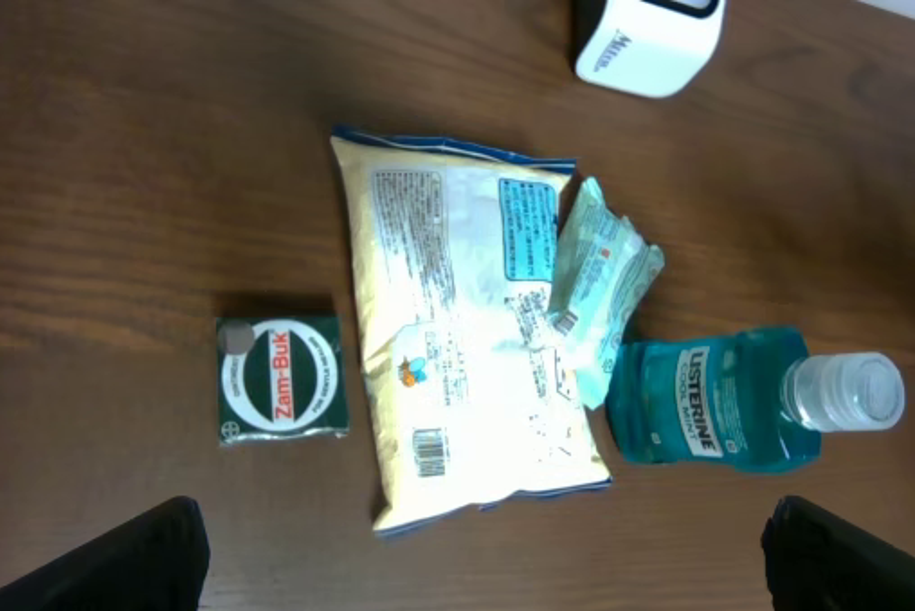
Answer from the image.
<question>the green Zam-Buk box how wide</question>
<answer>approx. 0.059 metres</answer>
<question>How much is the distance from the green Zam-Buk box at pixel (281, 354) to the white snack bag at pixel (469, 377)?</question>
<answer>approx. 0.096 metres</answer>
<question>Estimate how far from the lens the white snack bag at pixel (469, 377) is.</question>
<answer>approx. 0.308 metres</answer>
